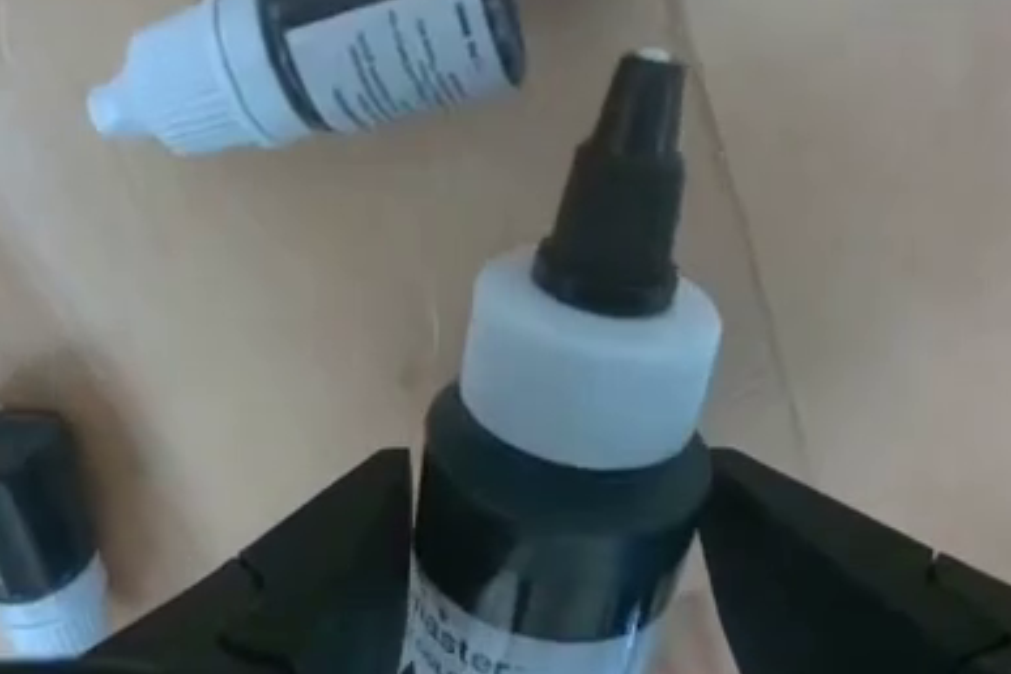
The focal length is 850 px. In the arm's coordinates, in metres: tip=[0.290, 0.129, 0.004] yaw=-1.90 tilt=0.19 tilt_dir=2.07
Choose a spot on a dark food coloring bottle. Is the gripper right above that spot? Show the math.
Dark food coloring bottle: at (568, 463)
Going straight down, the gripper lands at: (557, 479)
Offset right in the image: about 0.002 m
Offset up in the image: about 0.016 m
Image right, in the arm's axes = (cos(yaw), sin(yaw)) = (cos(-1.90), sin(-1.90)) = (-0.323, -0.946)
Image up, in the arm's axes = (-sin(yaw), cos(yaw)) = (0.946, -0.323)
Move = offset right * image right + offset up * image up = 0.002 * (-0.323, -0.946) + 0.016 * (0.946, -0.323) = (0.014, -0.007) m
Goal = tip + move = (0.290, 0.129) + (0.014, -0.007) = (0.304, 0.122) m
Distance to move = sqrt(0.014^2 + (-0.007)^2) = 0.016 m
Lined up (within 0.02 m)? 0.016 < 0.02, so yes
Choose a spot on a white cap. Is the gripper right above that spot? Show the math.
White cap: at (197, 95)
Going straight down, the gripper lands at: (557, 479)
Offset right in the image: about -0.039 m
Offset up in the image: about 0.049 m
Image right, in the arm's axes = (cos(yaw), sin(yaw)) = (cos(-1.90), sin(-1.90)) = (-0.323, -0.946)
Image up, in the arm's axes = (-sin(yaw), cos(yaw)) = (0.946, -0.323)
Move = offset right * image right + offset up * image up = -0.039 * (-0.323, -0.946) + 0.049 * (0.946, -0.323) = (0.059, 0.021) m
Goal = tip + move = (0.290, 0.129) + (0.059, 0.021) = (0.349, 0.150) m
Distance to move = sqrt(0.059^2 + 0.021^2) = 0.063 m
Lined up (within 0.02 m)? 0.063 >= 0.02, so no
